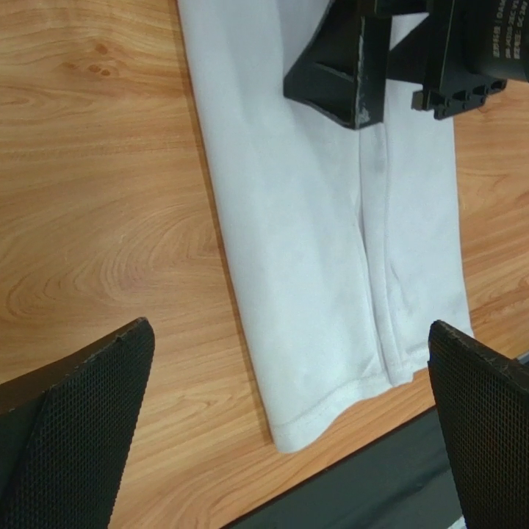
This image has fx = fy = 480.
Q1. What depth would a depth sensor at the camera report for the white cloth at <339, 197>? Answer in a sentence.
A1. The estimated depth of the white cloth at <339, 197> from the camera is 32.5 cm.

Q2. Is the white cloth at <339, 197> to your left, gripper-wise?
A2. No

